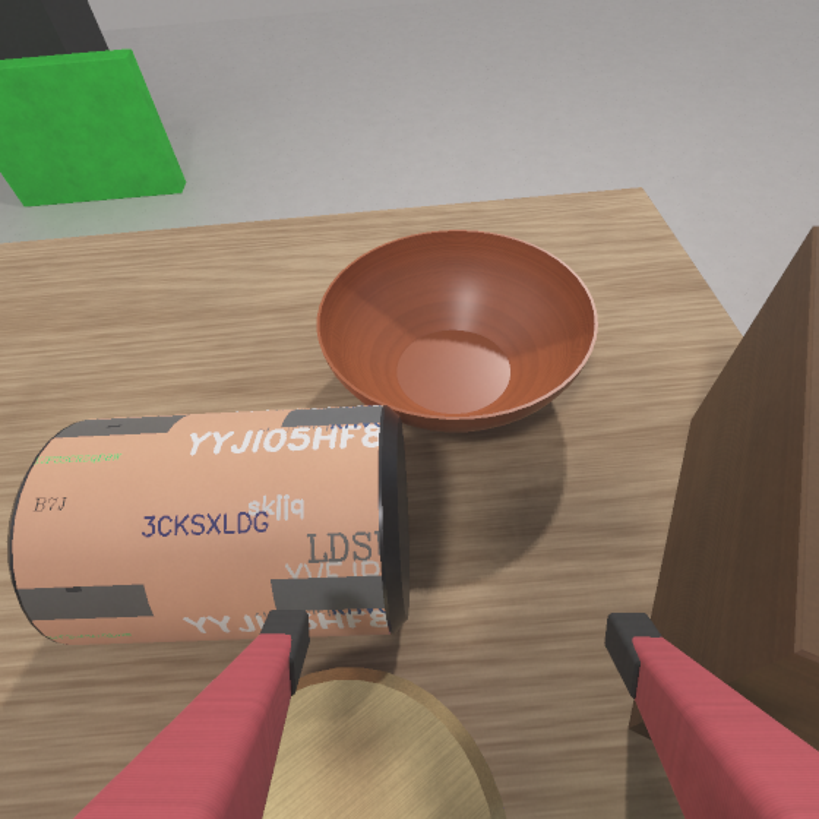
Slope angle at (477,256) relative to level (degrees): 63°
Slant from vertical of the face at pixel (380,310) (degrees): 45°
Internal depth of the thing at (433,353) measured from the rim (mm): 39mm
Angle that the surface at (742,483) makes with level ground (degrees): 90°
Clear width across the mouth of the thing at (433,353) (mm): 119mm
